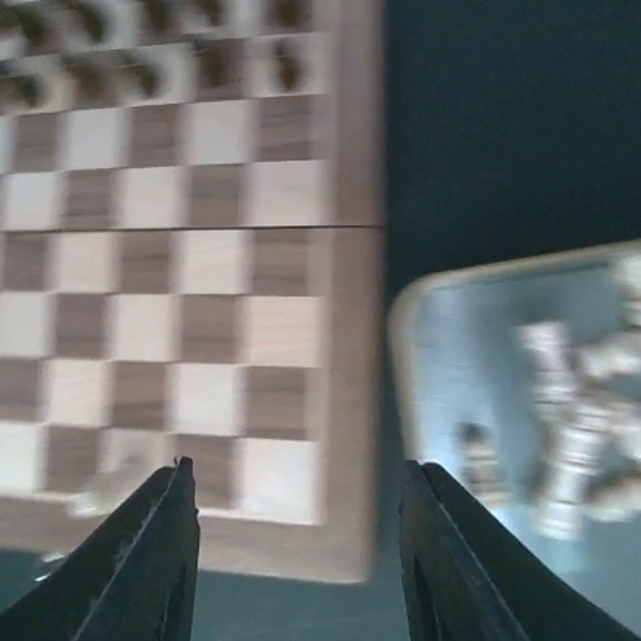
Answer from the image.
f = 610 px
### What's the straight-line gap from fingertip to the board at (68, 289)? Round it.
Around 21cm, I'd say.

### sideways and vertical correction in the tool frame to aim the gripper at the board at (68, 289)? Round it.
It's 10cm to the left and 5cm down.

